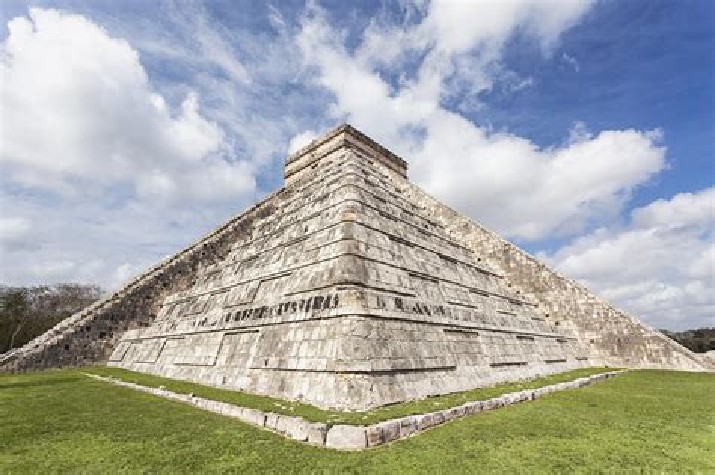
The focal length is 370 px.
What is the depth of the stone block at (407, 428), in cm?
568.4
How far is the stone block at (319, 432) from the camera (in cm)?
532.0
